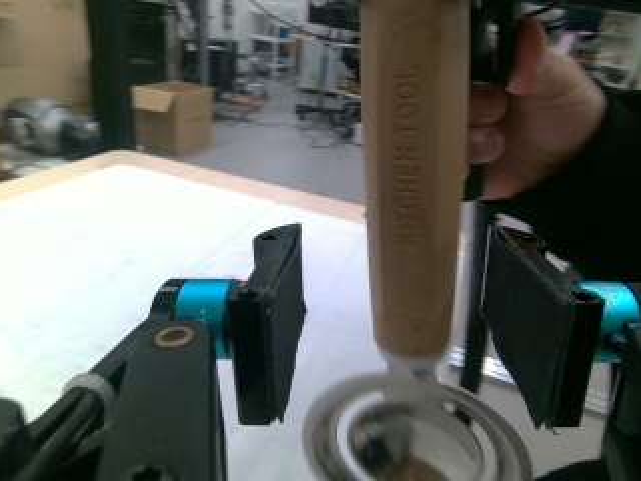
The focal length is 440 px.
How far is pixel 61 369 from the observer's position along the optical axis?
301mm

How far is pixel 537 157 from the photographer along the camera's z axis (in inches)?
8.24

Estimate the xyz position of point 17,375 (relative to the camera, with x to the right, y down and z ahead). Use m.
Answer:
(-0.195, 0.087, 0.294)

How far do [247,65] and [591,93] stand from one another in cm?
444.1

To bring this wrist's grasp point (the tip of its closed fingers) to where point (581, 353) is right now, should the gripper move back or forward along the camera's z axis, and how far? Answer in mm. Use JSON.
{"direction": "back", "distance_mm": 41}

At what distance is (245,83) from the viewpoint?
167.71 inches

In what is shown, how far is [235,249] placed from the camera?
469 millimetres

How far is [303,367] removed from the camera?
322mm

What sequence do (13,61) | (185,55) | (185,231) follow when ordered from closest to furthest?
(185,231) → (13,61) → (185,55)

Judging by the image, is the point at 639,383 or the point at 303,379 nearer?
the point at 639,383

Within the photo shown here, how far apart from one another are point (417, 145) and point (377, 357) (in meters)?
0.248

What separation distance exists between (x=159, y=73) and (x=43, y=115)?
52.94 inches

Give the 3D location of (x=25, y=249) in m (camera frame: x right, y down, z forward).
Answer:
(-0.277, 0.008, 0.428)

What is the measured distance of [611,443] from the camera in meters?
0.067

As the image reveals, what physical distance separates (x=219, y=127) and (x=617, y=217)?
342.2 centimetres

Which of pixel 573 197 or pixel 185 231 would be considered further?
pixel 185 231

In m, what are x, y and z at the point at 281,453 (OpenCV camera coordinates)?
(-0.023, 0.126, 0.257)

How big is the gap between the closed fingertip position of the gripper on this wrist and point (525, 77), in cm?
10.8

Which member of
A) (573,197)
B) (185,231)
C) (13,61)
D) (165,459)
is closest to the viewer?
(165,459)

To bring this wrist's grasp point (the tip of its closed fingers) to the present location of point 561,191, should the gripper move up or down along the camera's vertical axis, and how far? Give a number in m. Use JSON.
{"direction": "up", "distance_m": 0.033}

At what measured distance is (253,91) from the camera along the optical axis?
13.576 ft

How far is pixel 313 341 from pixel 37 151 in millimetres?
2458

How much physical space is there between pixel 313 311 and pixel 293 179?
2251 millimetres

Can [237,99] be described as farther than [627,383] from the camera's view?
Yes

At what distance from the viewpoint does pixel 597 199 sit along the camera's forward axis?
0.213 meters

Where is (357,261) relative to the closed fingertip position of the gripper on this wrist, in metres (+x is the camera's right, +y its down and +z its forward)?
(0.023, 0.015, 0.363)

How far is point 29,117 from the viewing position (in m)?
2.242
